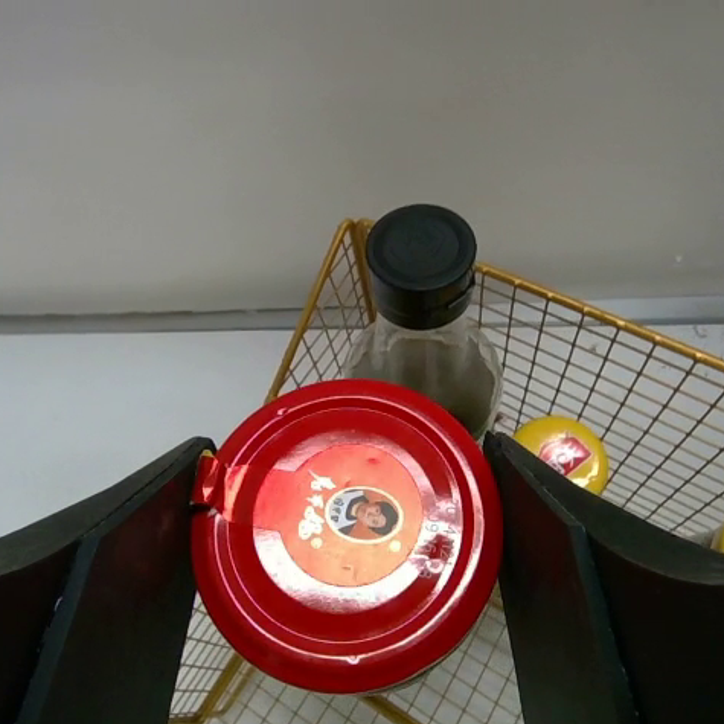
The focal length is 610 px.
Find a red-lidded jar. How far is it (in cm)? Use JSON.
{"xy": [346, 526], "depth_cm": 11.4}
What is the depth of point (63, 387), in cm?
50.6
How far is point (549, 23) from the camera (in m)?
0.310
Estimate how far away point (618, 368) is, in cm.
45.5
